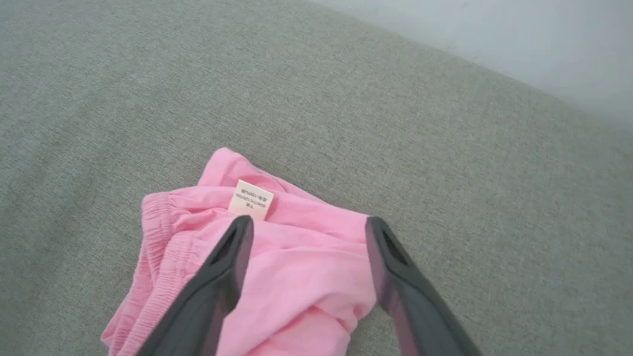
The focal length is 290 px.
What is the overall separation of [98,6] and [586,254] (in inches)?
22.37

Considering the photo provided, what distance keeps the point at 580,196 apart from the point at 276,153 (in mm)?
276

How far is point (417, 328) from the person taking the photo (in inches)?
2.60

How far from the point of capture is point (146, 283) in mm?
195

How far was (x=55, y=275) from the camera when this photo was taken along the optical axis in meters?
0.22

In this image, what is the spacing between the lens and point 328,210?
213 millimetres

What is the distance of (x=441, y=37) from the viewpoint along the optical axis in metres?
0.45

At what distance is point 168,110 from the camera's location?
0.27m

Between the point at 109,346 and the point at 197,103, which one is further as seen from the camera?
the point at 197,103

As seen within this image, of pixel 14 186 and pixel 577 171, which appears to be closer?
pixel 14 186

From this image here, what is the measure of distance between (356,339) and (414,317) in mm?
157

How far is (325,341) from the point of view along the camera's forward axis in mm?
170

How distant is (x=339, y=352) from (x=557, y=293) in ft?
0.59

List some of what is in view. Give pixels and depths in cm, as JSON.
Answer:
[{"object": "label", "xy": [251, 200], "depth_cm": 20.3}, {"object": "pink cloth", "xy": [292, 283], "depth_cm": 17.1}]

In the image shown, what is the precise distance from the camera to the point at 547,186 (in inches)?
10.45

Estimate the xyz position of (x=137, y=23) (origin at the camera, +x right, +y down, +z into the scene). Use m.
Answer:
(-0.205, -0.177, 0.330)

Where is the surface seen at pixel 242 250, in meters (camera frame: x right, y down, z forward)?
(-0.024, 0.023, 0.095)

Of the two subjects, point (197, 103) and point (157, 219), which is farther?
point (197, 103)
